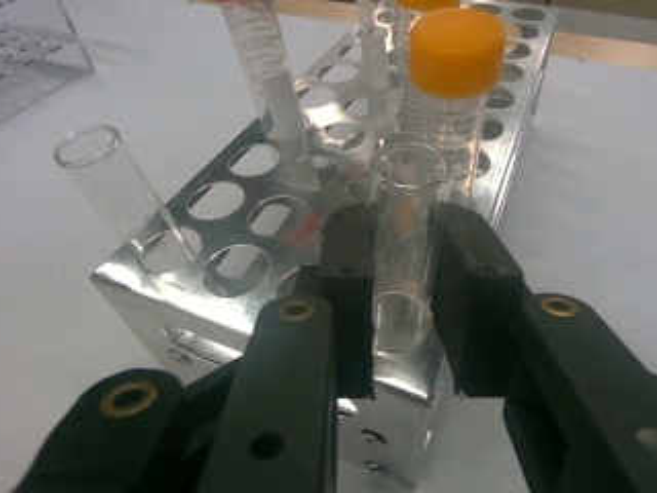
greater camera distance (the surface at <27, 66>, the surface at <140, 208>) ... the surface at <27, 66>
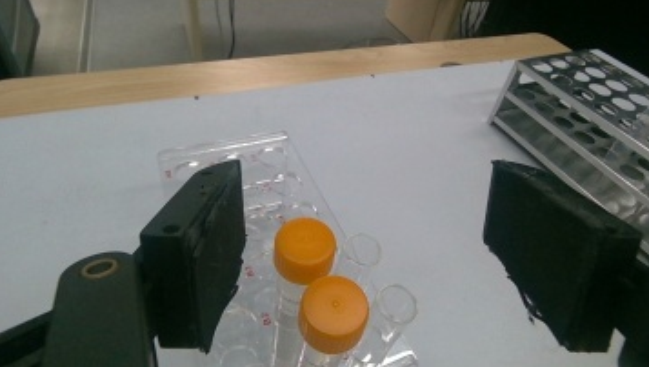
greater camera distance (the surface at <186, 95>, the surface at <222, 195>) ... the surface at <186, 95>
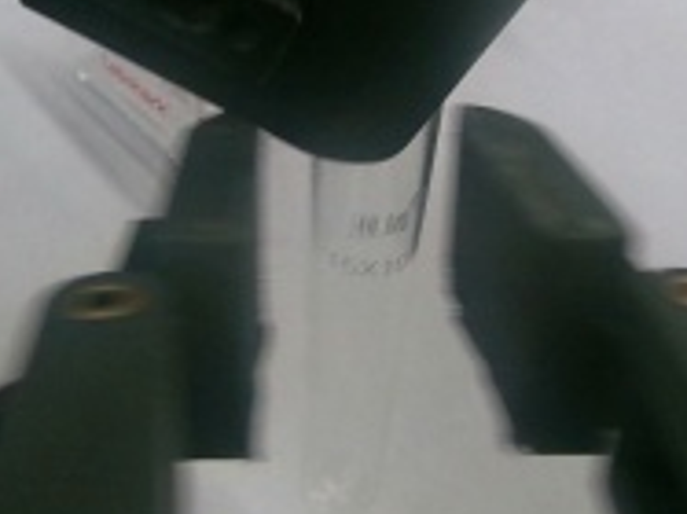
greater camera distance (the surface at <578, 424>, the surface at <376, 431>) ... the surface at <376, 431>
